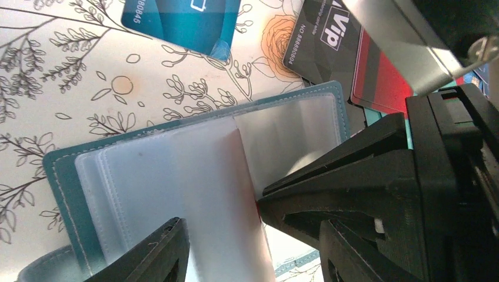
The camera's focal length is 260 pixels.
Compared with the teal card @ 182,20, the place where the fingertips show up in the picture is lower.
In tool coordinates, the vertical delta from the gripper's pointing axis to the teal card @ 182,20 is 3 inches up.
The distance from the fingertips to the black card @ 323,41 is 5 inches.
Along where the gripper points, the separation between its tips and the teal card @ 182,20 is 3 inches.
